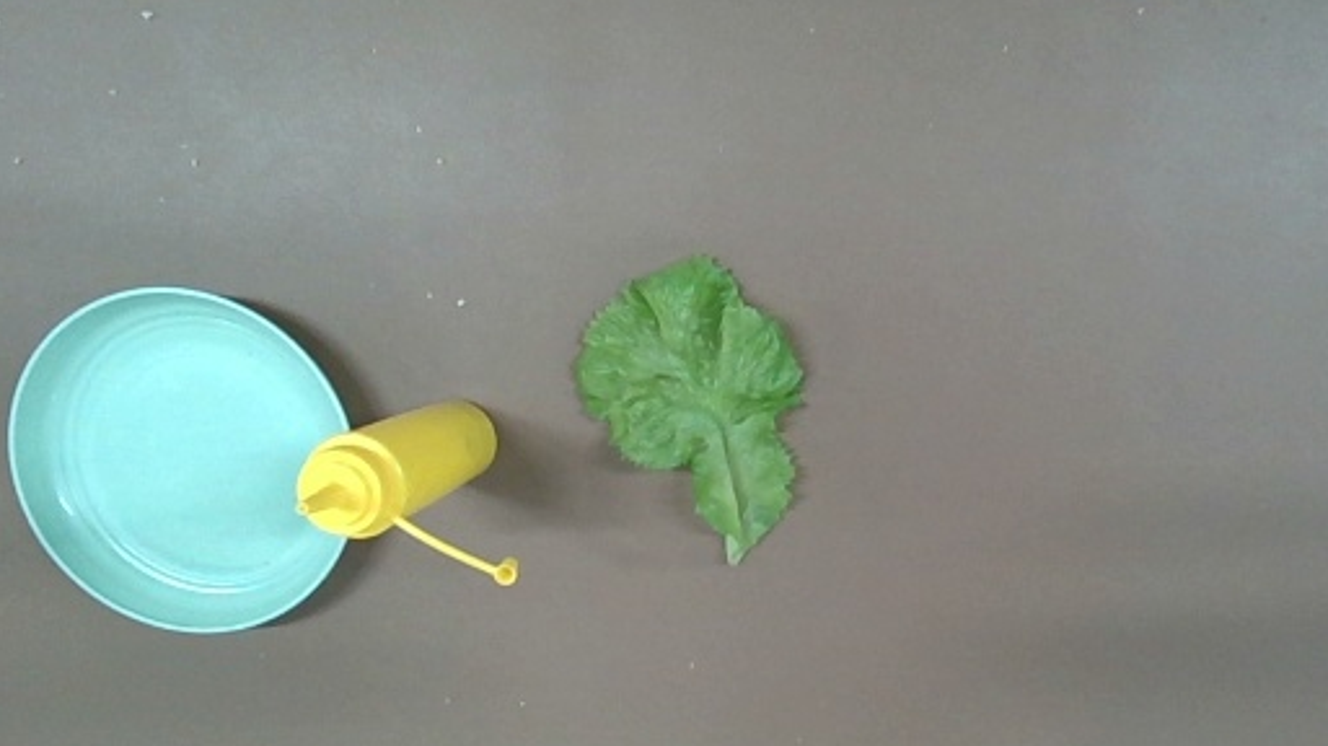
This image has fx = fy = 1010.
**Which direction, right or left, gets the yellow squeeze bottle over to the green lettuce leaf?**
right

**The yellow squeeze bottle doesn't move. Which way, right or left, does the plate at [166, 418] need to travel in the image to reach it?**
right

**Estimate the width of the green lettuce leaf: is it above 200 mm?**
no

